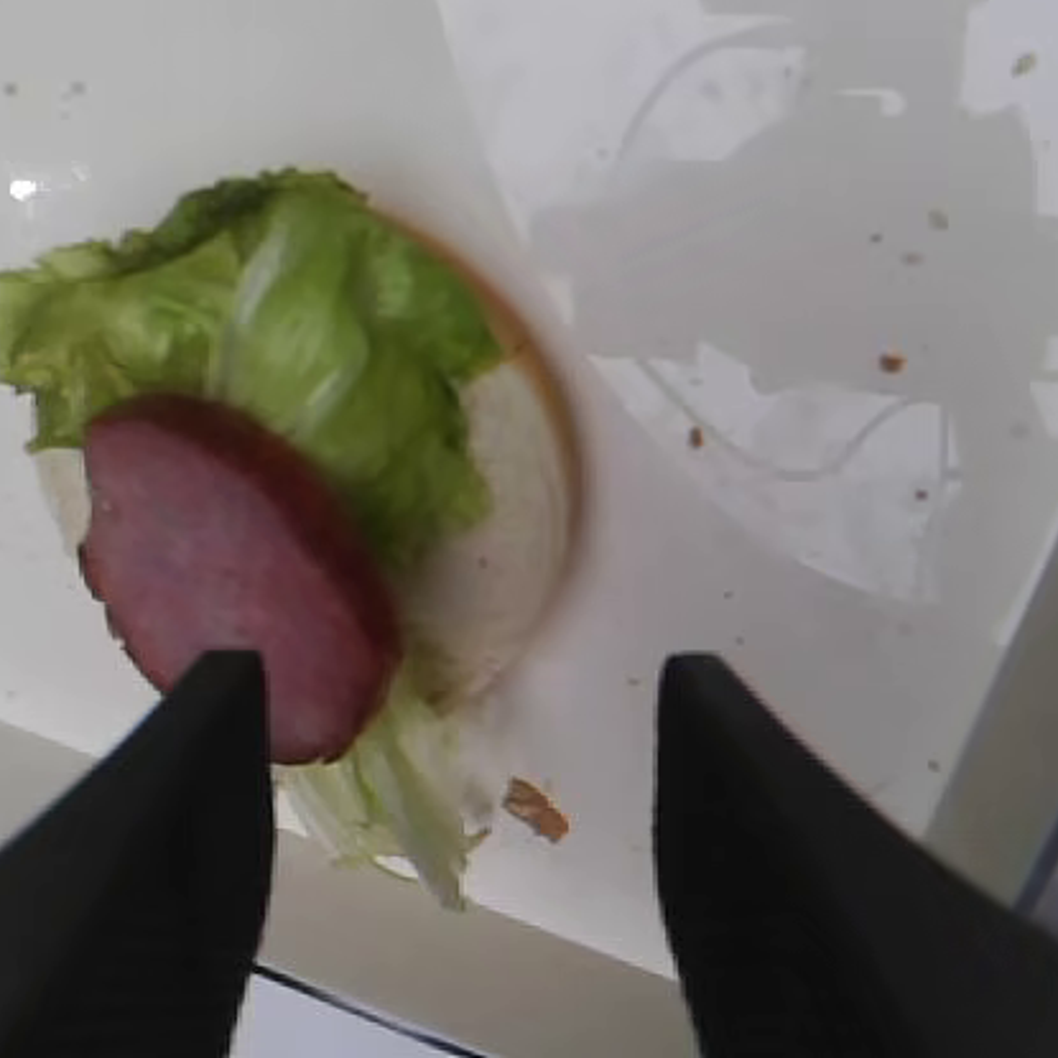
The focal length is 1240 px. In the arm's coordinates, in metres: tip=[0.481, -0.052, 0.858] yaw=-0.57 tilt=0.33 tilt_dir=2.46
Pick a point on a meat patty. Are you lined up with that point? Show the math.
Meat patty: pixel (217, 546)
Spot straight below the gripper: (634, 449)
Gap right in the image ≈ -0.051 m
Gap up in the image ≈ -0.006 m
Image right, in the arm's axes = (cos(yaw), sin(yaw)) = (cos(-0.57), sin(-0.57)) = (0.842, -0.540)
Image up, in the arm's axes = (-sin(yaw), cos(yaw)) = (0.540, 0.842)
Move = gap right × image right + gap up × image up = -0.051 × (0.842, -0.540) + (-0.006) × (0.540, 0.842) = (-0.046, 0.022) m
New position = tip + move = (0.481, -0.052) + (-0.046, 0.022) = (0.435, -0.030) m
Distance to move = √((-0.046)² + 0.022²) = 0.051 m
Lined up (within 0.02 m)? 0.051 ≥ 0.02, so no
